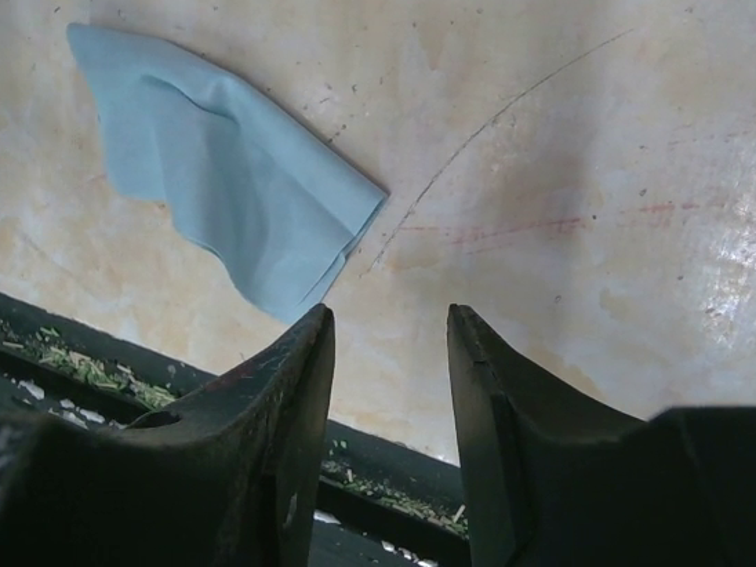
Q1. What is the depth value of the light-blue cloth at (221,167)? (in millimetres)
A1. 189mm

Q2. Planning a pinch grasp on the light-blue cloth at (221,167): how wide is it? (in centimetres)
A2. 5.3cm

